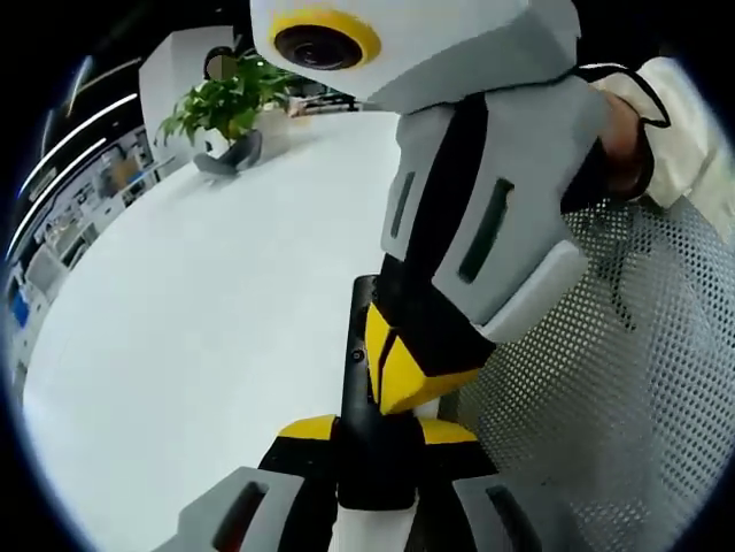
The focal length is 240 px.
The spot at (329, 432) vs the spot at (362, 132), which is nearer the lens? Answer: spot at (329, 432)
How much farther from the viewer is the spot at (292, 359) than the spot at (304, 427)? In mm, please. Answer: 60
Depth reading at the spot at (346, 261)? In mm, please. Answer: 211
